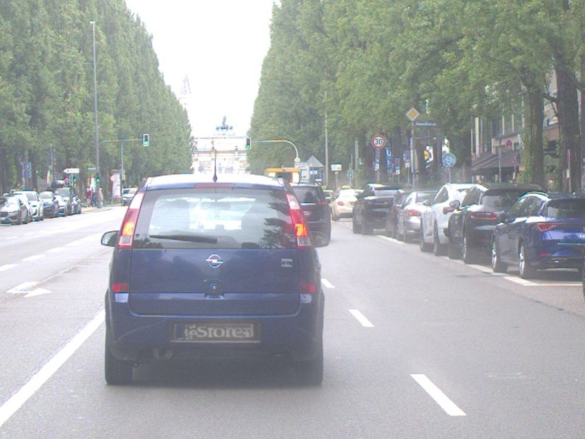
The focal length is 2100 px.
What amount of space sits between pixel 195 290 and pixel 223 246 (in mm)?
377

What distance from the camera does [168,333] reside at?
15.0m

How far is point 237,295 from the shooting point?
49.1ft

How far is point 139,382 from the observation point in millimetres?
15320

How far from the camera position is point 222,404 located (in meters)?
15.0

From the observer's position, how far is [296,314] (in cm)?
1505

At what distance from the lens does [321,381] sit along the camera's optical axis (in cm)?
1534

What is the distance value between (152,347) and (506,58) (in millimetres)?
43587

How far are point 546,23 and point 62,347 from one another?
124ft

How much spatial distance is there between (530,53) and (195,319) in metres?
50.6

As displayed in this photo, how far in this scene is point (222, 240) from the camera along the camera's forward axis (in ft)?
50.5

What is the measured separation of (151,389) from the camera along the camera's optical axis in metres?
15.9

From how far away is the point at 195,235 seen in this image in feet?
49.9

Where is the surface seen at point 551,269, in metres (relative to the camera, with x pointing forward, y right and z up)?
(34.71, 4.26, -0.82)

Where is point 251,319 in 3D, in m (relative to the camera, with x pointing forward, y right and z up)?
(15.02, -0.29, -0.71)

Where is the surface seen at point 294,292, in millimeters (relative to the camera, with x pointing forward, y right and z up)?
(15019, 11, -514)
